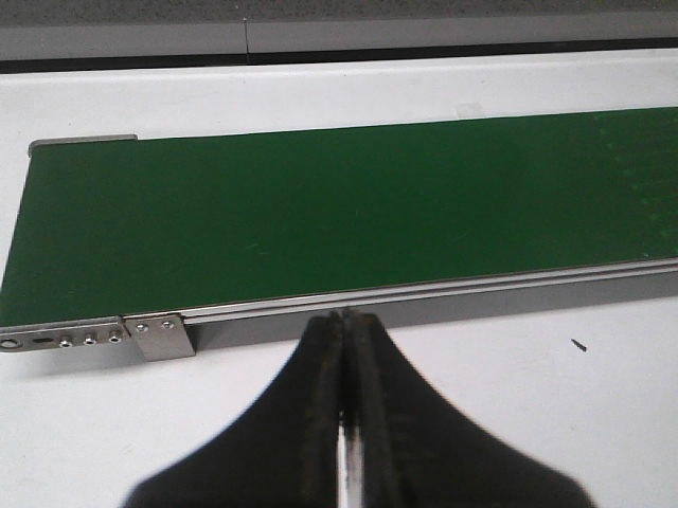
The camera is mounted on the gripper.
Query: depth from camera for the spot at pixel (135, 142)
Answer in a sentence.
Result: The depth is 39.9 cm.
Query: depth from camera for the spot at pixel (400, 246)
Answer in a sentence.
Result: The depth is 36.3 cm.
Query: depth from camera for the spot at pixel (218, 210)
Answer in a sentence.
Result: The depth is 37.0 cm.
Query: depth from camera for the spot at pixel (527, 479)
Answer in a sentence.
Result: The depth is 6.2 cm.
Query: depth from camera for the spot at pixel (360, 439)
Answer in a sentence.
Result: The depth is 8.3 cm.
